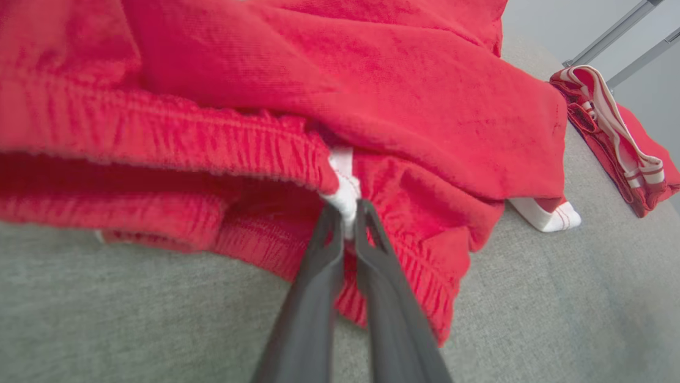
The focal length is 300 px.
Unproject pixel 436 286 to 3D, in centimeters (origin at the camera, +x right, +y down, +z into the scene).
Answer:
(3.8, 3.7, 11.7)

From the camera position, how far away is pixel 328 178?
89 mm

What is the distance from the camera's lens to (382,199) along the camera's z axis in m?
0.120

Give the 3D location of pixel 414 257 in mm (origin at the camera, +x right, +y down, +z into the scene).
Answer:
(29, 26, 115)

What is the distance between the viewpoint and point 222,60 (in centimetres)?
8.7

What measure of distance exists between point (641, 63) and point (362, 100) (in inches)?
47.56

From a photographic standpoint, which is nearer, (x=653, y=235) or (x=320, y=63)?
(x=320, y=63)

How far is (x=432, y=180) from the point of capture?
13.0 centimetres

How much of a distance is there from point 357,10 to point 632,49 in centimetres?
118.5

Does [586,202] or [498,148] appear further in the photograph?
[586,202]

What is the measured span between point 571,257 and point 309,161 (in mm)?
214

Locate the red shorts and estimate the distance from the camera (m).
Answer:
[394,85], 0.137 m

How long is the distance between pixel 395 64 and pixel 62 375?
0.541ft

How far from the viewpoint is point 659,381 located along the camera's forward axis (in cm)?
18.9

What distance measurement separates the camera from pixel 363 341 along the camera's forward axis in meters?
0.127

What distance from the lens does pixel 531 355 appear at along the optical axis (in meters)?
0.154

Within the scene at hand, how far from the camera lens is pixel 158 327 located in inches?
4.14

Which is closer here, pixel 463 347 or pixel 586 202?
pixel 463 347
